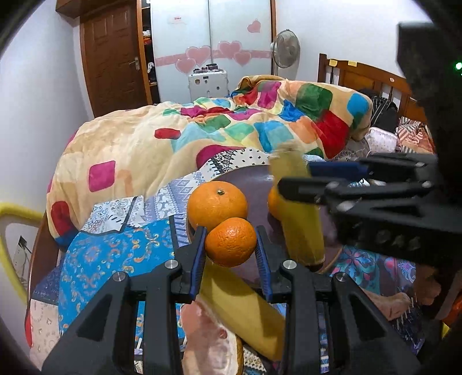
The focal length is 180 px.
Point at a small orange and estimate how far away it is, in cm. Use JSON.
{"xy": [231, 242], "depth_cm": 9.5}
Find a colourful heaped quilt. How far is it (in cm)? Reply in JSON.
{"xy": [202, 133], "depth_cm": 45.3}
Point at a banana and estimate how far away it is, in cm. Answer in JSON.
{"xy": [300, 213], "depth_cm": 13.3}
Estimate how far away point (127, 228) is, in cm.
28.5
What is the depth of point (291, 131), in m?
0.517
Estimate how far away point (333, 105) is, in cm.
50.6
